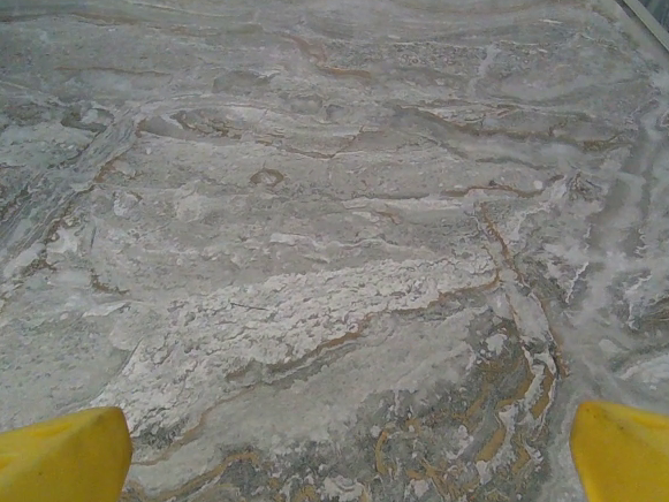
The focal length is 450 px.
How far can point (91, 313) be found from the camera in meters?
0.165

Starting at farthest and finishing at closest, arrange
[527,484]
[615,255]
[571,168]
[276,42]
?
1. [276,42]
2. [571,168]
3. [615,255]
4. [527,484]

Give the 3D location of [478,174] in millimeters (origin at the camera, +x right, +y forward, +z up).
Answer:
(68, 211, 36)

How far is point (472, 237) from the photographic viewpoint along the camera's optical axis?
0.615 ft

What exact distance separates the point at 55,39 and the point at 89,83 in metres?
0.050

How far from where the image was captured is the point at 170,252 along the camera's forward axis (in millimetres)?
181

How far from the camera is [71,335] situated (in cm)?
16.0

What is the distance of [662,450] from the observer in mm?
68

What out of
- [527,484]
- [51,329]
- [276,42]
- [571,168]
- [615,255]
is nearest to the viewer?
[527,484]

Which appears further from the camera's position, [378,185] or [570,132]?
[570,132]

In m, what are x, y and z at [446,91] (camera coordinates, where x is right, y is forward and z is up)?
(0.062, 0.249, 0.089)

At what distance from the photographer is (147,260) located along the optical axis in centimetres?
17.9

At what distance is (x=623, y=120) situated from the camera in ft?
0.771

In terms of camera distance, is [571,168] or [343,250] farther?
[571,168]

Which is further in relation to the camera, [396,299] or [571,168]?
[571,168]

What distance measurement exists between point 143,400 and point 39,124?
0.514 ft

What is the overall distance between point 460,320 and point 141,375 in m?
0.113

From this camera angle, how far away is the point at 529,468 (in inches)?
5.31

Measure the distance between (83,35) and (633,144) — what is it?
31.3cm

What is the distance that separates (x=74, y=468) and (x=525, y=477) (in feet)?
0.398

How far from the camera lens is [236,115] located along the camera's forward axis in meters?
0.232

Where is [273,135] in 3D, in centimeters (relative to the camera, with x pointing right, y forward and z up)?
(-3.0, 22.4, 5.7)

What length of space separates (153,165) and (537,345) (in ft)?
0.591
